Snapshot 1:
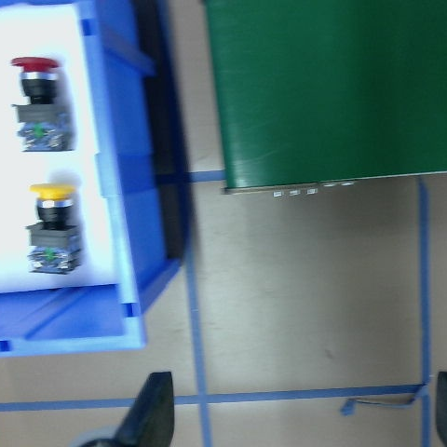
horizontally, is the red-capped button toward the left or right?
left

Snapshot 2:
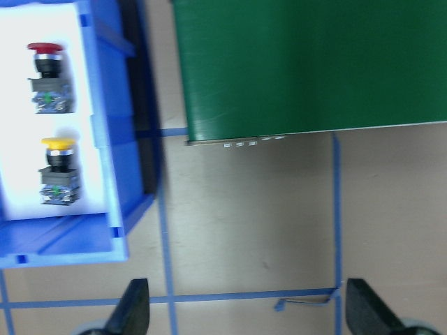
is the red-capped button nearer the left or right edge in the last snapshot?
left

